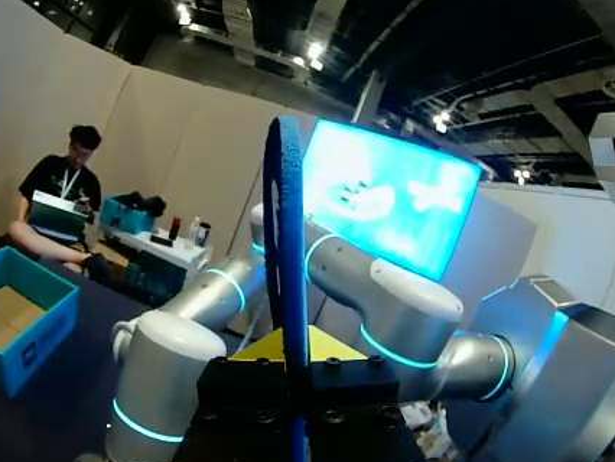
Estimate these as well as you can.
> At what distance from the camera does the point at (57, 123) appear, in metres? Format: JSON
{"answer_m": 1.789}
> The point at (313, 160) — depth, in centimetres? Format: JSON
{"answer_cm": 187.8}
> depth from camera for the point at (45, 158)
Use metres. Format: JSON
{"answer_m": 1.400}
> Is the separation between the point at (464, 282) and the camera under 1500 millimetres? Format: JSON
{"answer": false}
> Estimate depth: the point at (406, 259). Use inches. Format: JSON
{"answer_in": 62.2}
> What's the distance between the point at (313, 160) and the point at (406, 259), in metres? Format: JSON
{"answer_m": 0.824}
